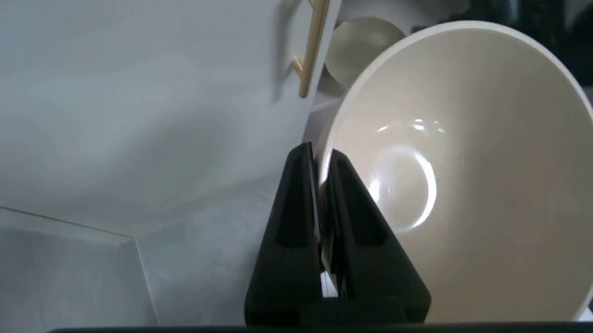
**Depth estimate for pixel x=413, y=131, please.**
The camera sees pixel x=413, y=131 at a depth of 0.173 m.

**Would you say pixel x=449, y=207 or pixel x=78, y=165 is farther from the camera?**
As for pixel x=449, y=207 and pixel x=78, y=165, the farther away is pixel x=78, y=165.

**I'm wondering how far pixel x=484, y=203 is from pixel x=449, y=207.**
The distance from pixel x=449, y=207 to pixel x=484, y=203 is 0.019 m.

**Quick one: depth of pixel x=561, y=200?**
The camera's distance to pixel x=561, y=200 comes out to 0.154 m.

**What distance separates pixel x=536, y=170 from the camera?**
The z-distance from the camera to pixel x=536, y=170 is 0.161 m.

